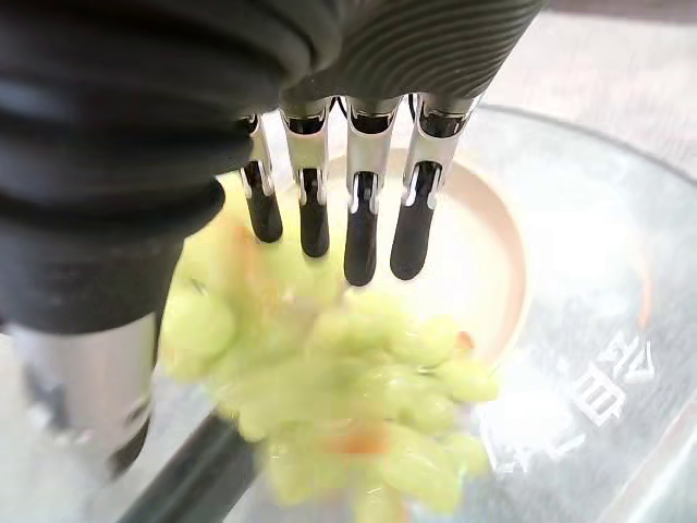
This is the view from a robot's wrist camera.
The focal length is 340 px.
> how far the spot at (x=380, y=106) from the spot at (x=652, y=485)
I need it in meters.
around 0.233 meters
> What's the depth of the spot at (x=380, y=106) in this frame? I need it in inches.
around 3.6 inches
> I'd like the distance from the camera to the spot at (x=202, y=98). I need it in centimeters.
around 4.9 centimeters
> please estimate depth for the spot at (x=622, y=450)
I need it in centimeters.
around 18.5 centimeters
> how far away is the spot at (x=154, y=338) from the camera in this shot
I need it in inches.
around 2.9 inches
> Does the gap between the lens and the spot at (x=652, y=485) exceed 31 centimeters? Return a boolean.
false
